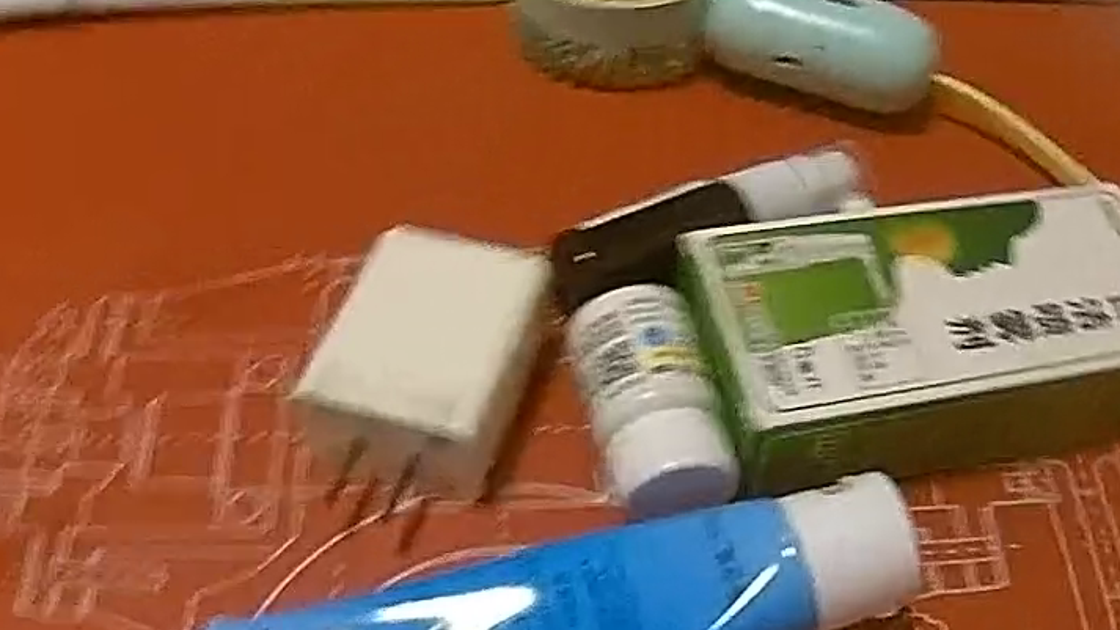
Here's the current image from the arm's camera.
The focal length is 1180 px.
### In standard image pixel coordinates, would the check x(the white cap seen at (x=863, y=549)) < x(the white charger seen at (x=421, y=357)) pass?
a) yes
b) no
b

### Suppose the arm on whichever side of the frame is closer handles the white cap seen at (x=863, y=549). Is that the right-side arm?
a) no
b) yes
b

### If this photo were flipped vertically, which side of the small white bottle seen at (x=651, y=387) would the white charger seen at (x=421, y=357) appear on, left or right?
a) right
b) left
b

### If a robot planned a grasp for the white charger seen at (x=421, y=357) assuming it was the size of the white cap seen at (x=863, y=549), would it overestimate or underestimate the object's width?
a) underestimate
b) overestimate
a

